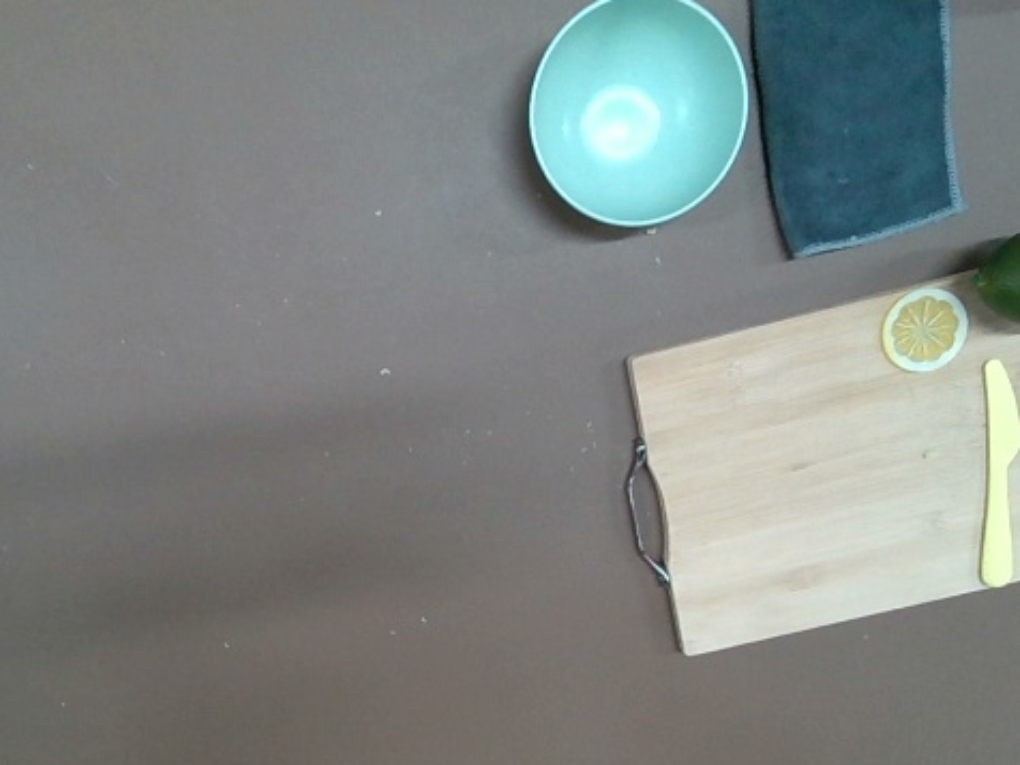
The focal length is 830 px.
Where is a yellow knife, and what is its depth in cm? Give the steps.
Pixel: (1003, 416)
Edge pixels: (997, 586), (1002, 363)
Span in the image = √((1002 − 997)² + (586 − 363)²) = 223 px
Real span ≈ 16.9 cm
Distance from the camera = focal length × real span / span in the image = 830 × 16.9 / 223 = 62.9 cm
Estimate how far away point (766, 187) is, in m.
0.560
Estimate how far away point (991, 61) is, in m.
0.538
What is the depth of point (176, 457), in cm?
61.0
